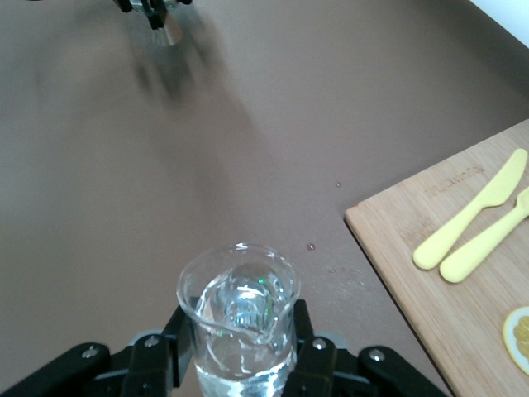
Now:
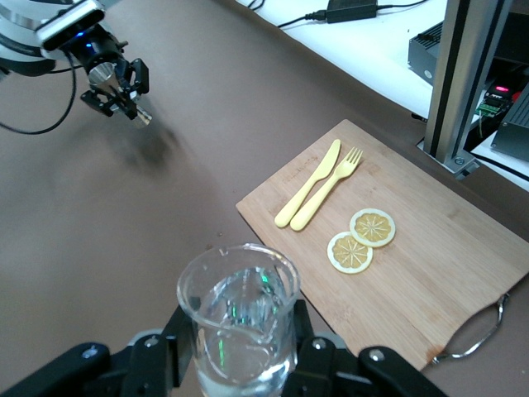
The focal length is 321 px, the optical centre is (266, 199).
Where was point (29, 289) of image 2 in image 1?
[7, 252]
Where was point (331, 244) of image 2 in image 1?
[512, 322]
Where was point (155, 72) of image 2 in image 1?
out of view
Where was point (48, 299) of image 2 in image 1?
[34, 277]
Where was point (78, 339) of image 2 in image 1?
hidden
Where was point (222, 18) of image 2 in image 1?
out of view
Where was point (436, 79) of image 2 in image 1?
out of view
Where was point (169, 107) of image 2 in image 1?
[242, 34]
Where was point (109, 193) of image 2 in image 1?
[141, 138]
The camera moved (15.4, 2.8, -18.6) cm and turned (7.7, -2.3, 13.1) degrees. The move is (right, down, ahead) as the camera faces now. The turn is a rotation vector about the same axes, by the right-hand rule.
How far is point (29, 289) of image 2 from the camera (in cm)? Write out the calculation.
Match in image 1: (7, 252)
Lens distortion: small
With the camera's turn undone = (7, 252) rotated by (-7.7, 2.3, -13.1) degrees = (41, 352)
Shift in y = 352 - 289 = 63 px
Pixels from centre = 352 - 199 = 153 px
Depth = (focal length * move down - pixels from centre * move ahead) / shift = (321 * 2.8 - 153 * (-18.6)) / 63 = (898.8 - (-2845.8)) / 63 = 3744.6 / 63 = 59.4 cm
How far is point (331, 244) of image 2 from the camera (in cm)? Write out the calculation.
Match in image 1: (512, 322)
Lens distortion: small
With the camera's turn undone = (512, 322) rotated by (-7.7, 2.3, -13.1) degrees = (576, 312)
Shift in x = 576 - 331 = 245 px
Pixels from centre = 576 - 266 = 310 px
Depth = (focal length * move right - pixels from centre * move ahead) / shift = (321 * 15.4 - 310 * (-18.6)) / 245 = (4943.4 - (-5766)) / 245 = 10709.4 / 245 = 43.7 cm
